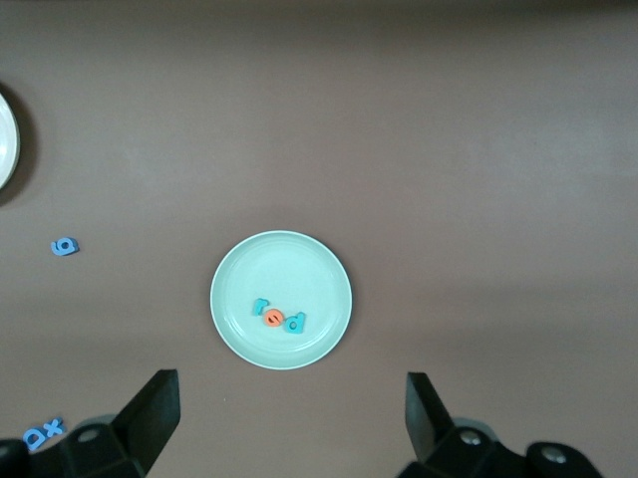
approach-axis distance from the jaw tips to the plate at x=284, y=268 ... 392 millimetres
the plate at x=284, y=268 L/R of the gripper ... left
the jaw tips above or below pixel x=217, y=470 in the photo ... above
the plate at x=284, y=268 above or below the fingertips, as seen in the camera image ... above
